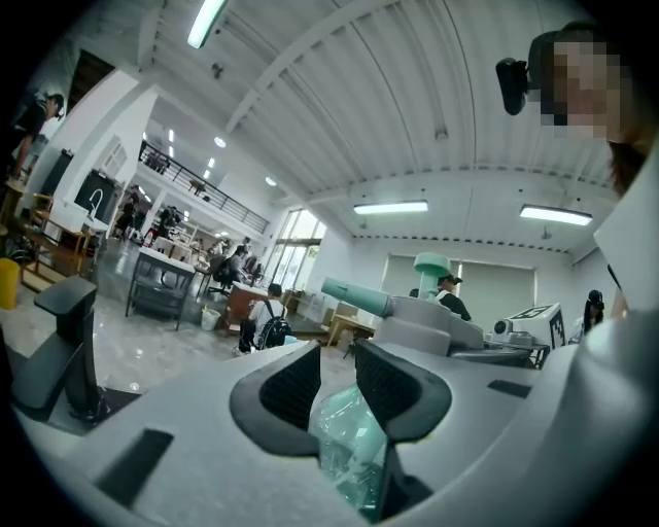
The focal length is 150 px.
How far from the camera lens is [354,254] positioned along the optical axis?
164.02 inches

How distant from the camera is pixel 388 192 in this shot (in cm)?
226.1

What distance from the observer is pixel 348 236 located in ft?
13.622

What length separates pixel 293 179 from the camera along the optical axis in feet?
8.581

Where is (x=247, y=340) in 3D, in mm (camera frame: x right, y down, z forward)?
(-974, 882, 1536)

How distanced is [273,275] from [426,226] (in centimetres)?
437.3

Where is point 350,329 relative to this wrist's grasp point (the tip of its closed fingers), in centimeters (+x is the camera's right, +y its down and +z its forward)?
(35.2, 133.7, 295.1)

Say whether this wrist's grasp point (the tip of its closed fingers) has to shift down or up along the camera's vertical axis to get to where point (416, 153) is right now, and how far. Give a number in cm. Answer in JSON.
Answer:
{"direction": "up", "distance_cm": 135.0}

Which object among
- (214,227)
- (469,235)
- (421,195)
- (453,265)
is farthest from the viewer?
(214,227)

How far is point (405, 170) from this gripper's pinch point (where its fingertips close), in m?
2.335

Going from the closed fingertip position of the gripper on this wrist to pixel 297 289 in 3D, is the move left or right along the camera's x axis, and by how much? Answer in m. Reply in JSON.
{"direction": "left", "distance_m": 1.062}

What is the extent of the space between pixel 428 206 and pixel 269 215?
4.613 meters

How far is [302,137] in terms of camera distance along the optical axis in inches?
68.67

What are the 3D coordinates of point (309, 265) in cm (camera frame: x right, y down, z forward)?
(-72.5, 6.4, 469.6)

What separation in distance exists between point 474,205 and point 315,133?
8.104 feet

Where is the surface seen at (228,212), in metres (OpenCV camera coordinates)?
(-3.199, -1.539, 4.090)

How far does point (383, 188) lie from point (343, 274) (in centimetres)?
249.3

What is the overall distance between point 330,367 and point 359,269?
246.6 cm

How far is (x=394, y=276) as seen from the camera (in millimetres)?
3502

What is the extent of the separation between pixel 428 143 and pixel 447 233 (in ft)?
6.657

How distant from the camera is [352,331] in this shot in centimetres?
293.4

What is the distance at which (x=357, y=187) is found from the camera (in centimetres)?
233.5

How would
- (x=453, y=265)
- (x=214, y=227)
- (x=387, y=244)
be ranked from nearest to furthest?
1. (x=453, y=265)
2. (x=387, y=244)
3. (x=214, y=227)

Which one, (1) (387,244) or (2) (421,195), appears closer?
(2) (421,195)

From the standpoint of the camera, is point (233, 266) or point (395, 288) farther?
point (395, 288)

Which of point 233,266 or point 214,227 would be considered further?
point 214,227

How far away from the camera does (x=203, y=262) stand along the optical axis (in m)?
3.251
